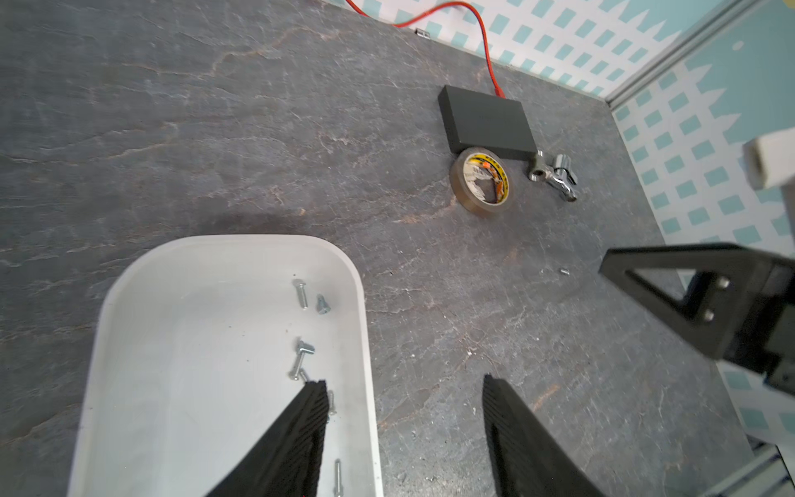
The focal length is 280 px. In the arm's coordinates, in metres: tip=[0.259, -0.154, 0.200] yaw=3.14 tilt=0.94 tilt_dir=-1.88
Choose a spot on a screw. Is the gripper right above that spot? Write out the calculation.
Screw: at (299, 283)
Spot straight below the gripper: (324, 382)
Error right in the picture ≈ -0.033 m
Error up in the picture ≈ 0.082 m
Picture right, in the arm's axes = (cos(yaw), sin(yaw)) = (cos(3.14), sin(3.14)) = (-1.000, 0.002)
Picture up, in the arm's axes = (-sin(yaw), cos(yaw)) = (-0.002, -1.000)
Move = error right × picture right + error up × picture up = -0.033 × (-1.000, 0.002) + 0.082 × (-0.002, -1.000) = (0.033, -0.082) m
Target = tip + move = (0.259, -0.154) + (0.033, -0.082) = (0.292, -0.236) m
Distance to move = √(0.033² + (-0.082)²) = 0.088 m
Lined up (within 0.02 m)? 0.088 ≥ 0.02, so no
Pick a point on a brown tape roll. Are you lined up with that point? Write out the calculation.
Brown tape roll: at (476, 158)
Spot straight below the gripper: (324, 382)
Error right in the picture ≈ 0.189 m
Error up in the picture ≈ 0.279 m
Picture right, in the arm's axes = (cos(yaw), sin(yaw)) = (cos(3.14), sin(3.14)) = (-1.000, 0.002)
Picture up, in the arm's axes = (-sin(yaw), cos(yaw)) = (-0.002, -1.000)
Move = error right × picture right + error up × picture up = 0.189 × (-1.000, 0.002) + 0.279 × (-0.002, -1.000) = (-0.190, -0.279) m
Target = tip + move = (0.259, -0.154) + (-0.190, -0.279) = (0.069, -0.433) m
Distance to move = √((-0.190)² + (-0.279)²) = 0.338 m
Lined up (within 0.02 m)? 0.338 ≥ 0.02, so no
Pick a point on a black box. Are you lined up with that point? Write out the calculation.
Black box: at (484, 119)
Spot straight below the gripper: (324, 382)
Error right in the picture ≈ 0.203 m
Error up in the picture ≈ 0.342 m
Picture right, in the arm's axes = (cos(yaw), sin(yaw)) = (cos(3.14), sin(3.14)) = (-1.000, 0.002)
Picture up, in the arm's axes = (-sin(yaw), cos(yaw)) = (-0.002, -1.000)
Move = error right × picture right + error up × picture up = 0.203 × (-1.000, 0.002) + 0.342 × (-0.002, -1.000) = (-0.204, -0.342) m
Target = tip + move = (0.259, -0.154) + (-0.204, -0.342) = (0.055, -0.496) m
Distance to move = √((-0.204)² + (-0.342)²) = 0.398 m
Lined up (within 0.02 m)? 0.398 ≥ 0.02, so no
